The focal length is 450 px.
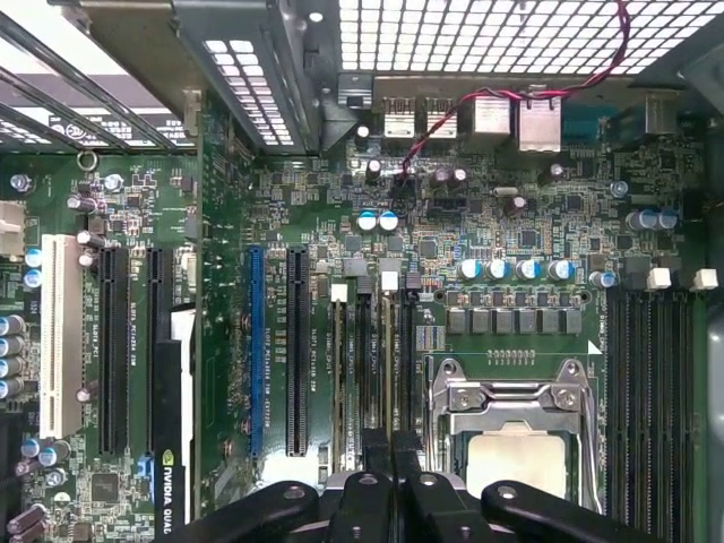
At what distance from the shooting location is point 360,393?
0.199m

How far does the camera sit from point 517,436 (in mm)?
195

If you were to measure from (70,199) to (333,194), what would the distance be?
11.2 cm

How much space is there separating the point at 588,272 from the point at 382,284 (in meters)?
0.097

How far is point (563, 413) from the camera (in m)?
0.195

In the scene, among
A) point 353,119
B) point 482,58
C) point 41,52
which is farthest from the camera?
point 353,119

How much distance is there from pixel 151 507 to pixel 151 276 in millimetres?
104

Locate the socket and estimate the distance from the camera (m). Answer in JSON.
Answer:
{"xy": [515, 442], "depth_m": 0.194}

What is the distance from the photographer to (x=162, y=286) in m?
0.193

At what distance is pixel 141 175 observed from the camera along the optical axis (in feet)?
0.659

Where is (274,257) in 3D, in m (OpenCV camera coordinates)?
(-0.038, -0.009, 0.201)

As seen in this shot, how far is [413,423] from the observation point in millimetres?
199

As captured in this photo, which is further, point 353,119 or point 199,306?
point 353,119

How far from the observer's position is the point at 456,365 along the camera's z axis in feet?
0.654

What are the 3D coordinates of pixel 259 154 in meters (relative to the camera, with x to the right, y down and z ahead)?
(-0.045, -0.055, 0.198)

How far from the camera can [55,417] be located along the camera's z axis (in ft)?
0.602

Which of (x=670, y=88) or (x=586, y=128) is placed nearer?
(x=670, y=88)

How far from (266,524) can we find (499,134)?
155 millimetres
